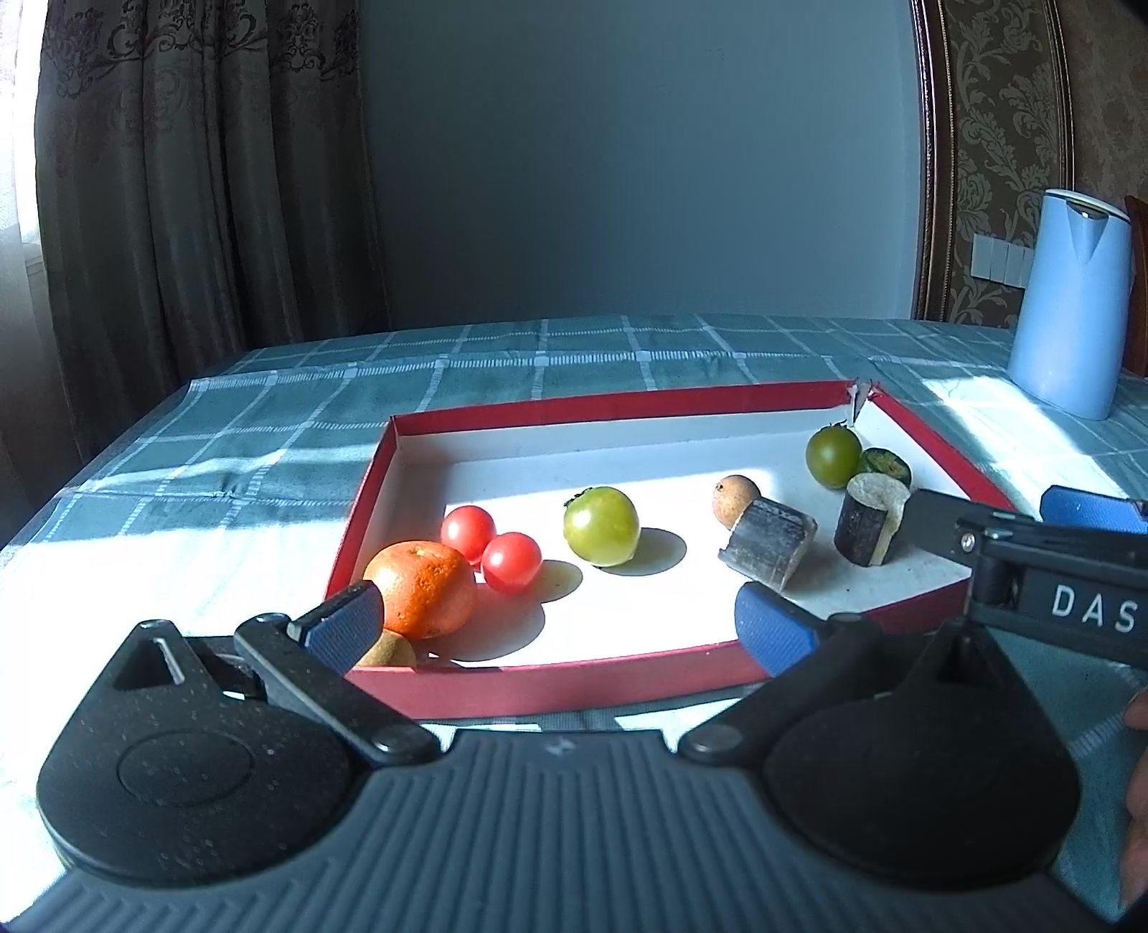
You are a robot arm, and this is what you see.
If a laser pointer held at the small brown fruit located at (735, 490) put its dot on the orange located at (428, 588), in which direction across the image was it shining, right or left?

Left.

Which way should the wrist shift in the image, right or left, to go from hovering above the orange located at (428, 588) to hovering above the small brown fruit located at (735, 490)?

Right.

